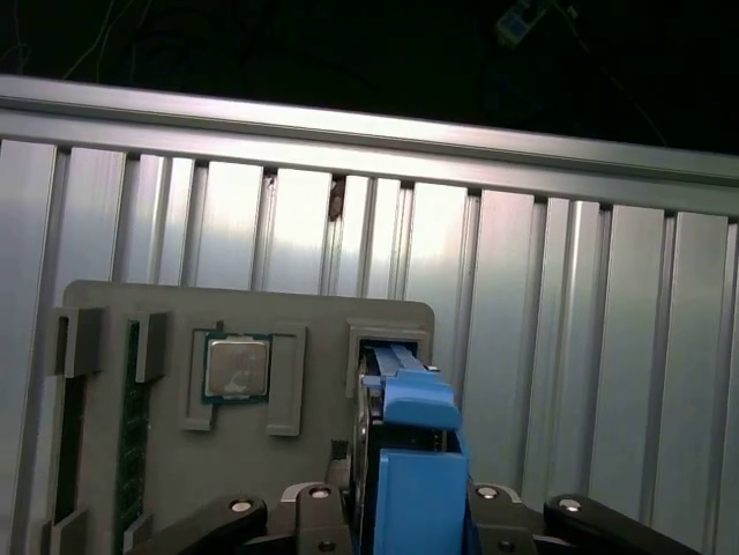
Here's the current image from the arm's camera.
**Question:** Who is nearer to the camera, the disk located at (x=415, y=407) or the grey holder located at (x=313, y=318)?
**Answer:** The disk

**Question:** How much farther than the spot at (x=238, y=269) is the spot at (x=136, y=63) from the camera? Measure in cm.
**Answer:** 81.9 centimetres

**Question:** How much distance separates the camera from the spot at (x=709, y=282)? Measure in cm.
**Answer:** 27.3 centimetres

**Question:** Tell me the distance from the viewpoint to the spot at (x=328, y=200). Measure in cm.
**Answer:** 26.7 centimetres

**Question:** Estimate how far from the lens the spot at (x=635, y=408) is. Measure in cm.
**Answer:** 26.9 centimetres

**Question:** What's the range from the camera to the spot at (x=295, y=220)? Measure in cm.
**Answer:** 26.6 centimetres

